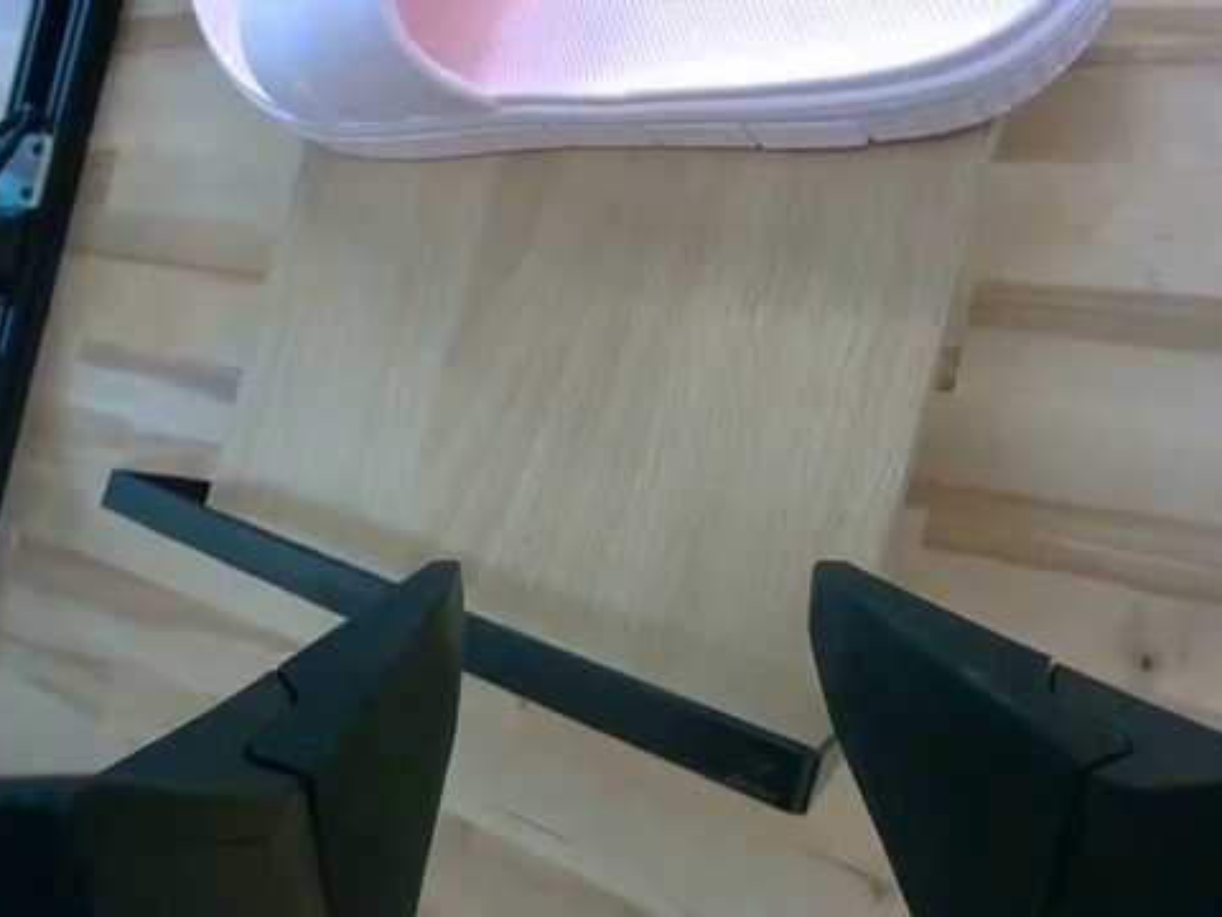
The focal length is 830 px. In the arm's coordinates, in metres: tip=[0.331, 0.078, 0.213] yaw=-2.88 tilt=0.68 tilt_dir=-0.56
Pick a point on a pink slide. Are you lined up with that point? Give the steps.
Pink slide: at (660, 64)
Where the gripper would land if it went straight down: (903, 571)
Offset right in the image ≈ -0.024 m
Offset up in the image ≈ 0.115 m
Image right, in the arm's axes = (cos(yaw), sin(yaw)) = (cos(-2.88), sin(-2.88)) = (-0.966, -0.259)
Image up, in the arm's axes = (-sin(yaw), cos(yaw)) = (0.259, -0.966)
Move = offset right * image right + offset up * image up = -0.024 * (-0.966, -0.259) + 0.115 * (0.259, -0.966) = (0.053, -0.105) m
Target = tip + move = (0.331, 0.078) + (0.053, -0.105) = (0.384, -0.027) m
Distance to move = sqrt(0.053^2 + (-0.105)^2) = 0.118 m
Lined up (within 0.02 m)? 0.118 >= 0.02, so no
